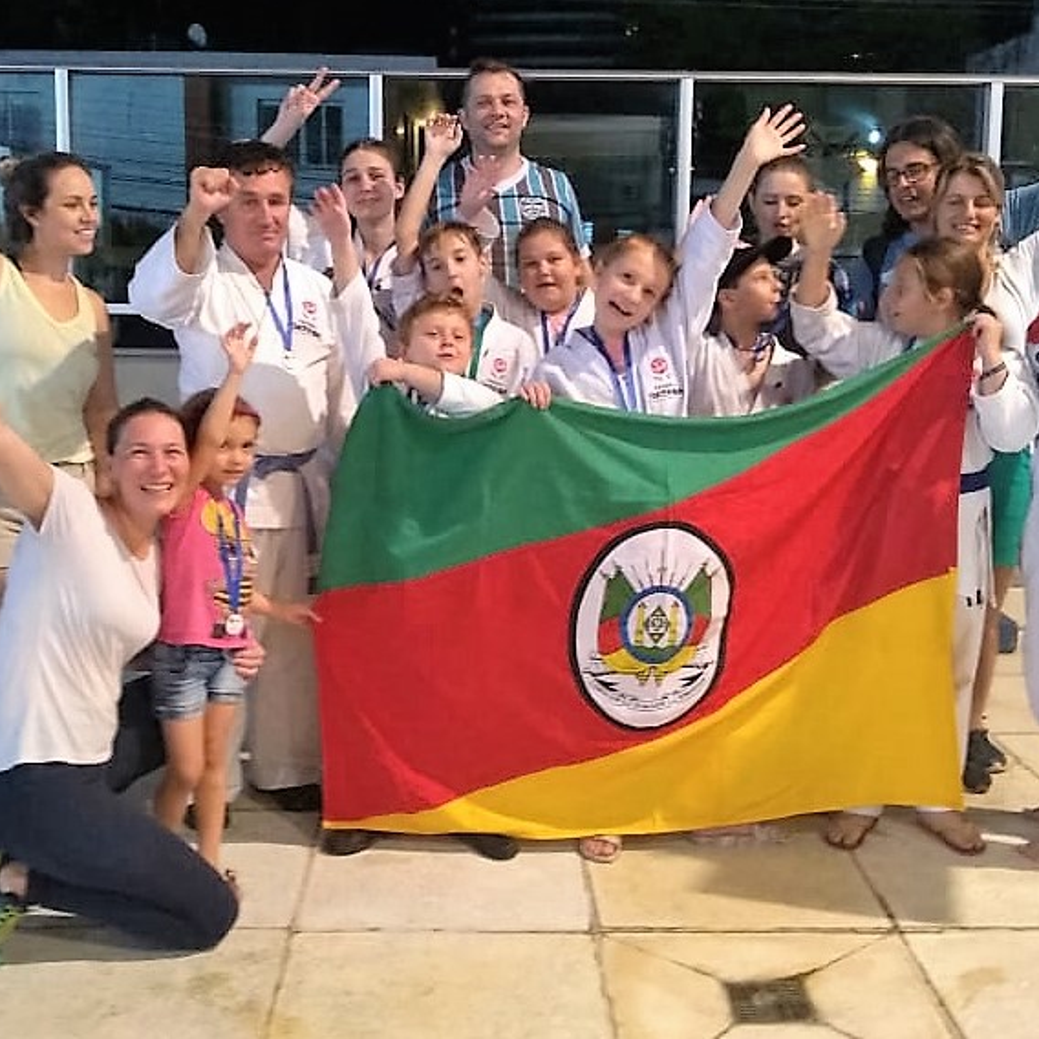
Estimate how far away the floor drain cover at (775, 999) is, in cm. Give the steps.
Endpoints: (728, 1006), (811, 998)
Real size: about 18.3 cm
Size in the image = sqrt((811 - 728)^2 + (1006 - 998)^2) = 83 px
Focal length: about 1440 px
Depth = focal length * real size / size in the image = 1440 * 18.3 / 83 = 317.5 cm
